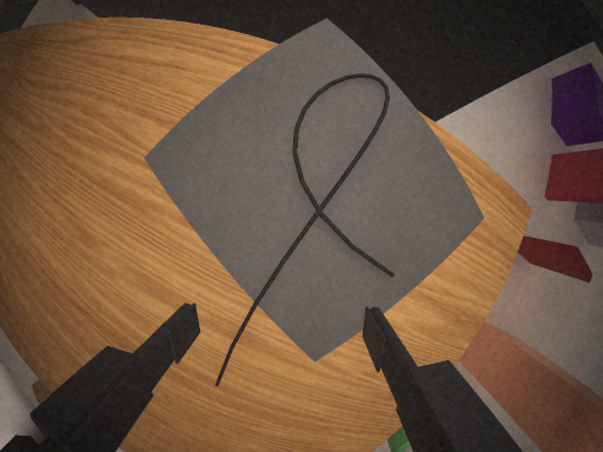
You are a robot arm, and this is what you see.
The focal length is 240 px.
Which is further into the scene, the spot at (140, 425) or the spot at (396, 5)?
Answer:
It's the spot at (396, 5).
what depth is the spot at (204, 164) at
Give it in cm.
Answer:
The camera is 21.2cm from the spot at (204, 164).
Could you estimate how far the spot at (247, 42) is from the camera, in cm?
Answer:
Looks like 19.9cm.
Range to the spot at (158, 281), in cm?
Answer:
It's about 22.4cm away.
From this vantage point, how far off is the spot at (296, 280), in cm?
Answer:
I'd estimate 22.4cm.
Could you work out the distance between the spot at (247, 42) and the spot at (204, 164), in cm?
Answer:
It's about 14.0cm.
